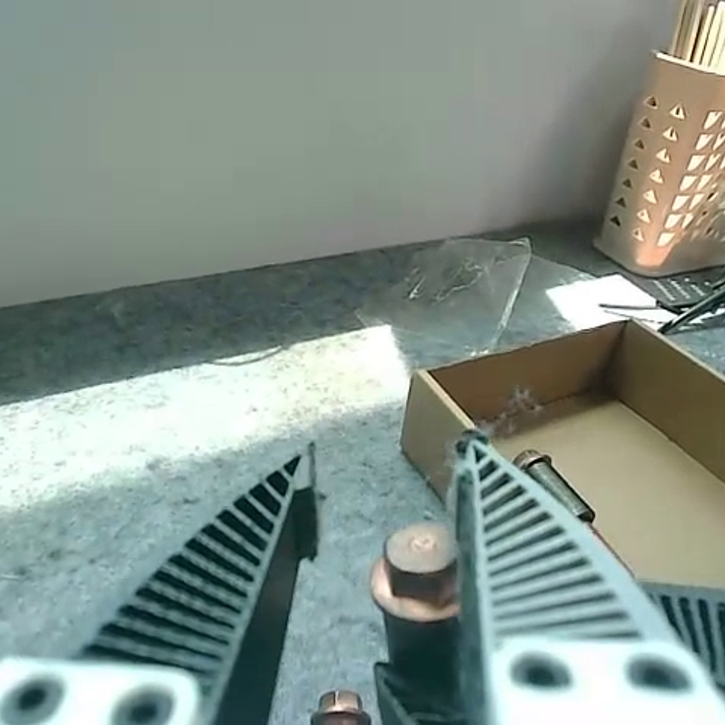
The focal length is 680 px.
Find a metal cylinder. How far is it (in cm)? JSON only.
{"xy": [536, 464], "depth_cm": 33.0}
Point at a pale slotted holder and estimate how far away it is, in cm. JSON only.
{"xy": [707, 129], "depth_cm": 49.2}
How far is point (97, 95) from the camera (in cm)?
39.6
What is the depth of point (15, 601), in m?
0.27
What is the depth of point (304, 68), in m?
0.44
